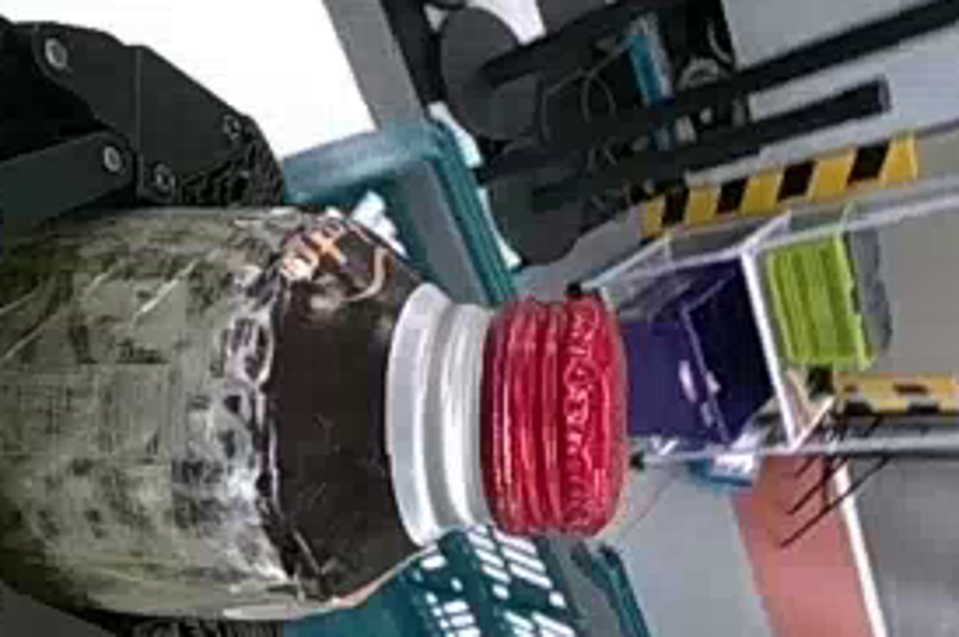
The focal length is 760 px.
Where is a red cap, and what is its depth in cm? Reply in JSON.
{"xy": [554, 418], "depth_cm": 12.8}
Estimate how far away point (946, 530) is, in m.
3.442
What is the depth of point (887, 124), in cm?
187.7
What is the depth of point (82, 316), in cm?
12.4
